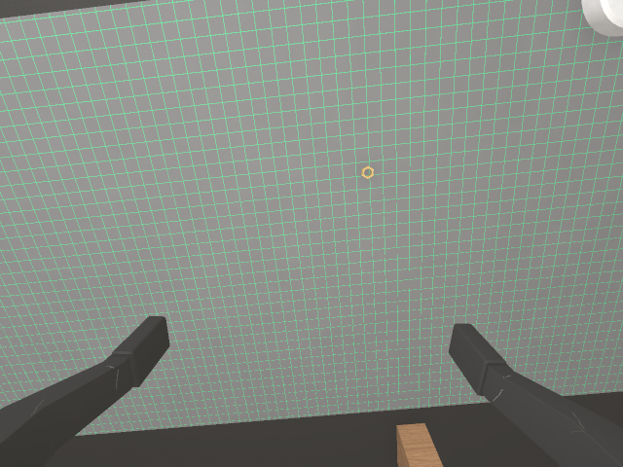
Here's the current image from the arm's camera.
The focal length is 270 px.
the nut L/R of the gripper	right
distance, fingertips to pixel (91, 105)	36.0 cm
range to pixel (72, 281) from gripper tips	41.1 cm
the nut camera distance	31.2 cm
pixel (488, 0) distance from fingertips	36.7 cm
